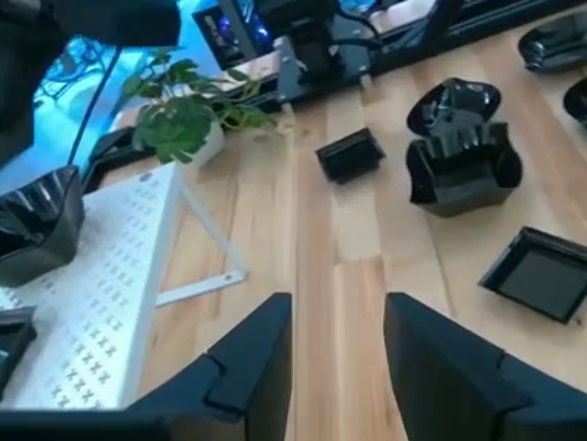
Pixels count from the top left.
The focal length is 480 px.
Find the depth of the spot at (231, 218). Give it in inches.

20.9in.

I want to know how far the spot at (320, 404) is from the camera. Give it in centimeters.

33.6cm.

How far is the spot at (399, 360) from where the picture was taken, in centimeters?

9.3cm.

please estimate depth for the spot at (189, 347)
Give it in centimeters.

42.3cm.

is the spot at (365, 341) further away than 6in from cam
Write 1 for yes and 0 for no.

1

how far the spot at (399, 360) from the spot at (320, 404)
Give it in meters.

0.263m.

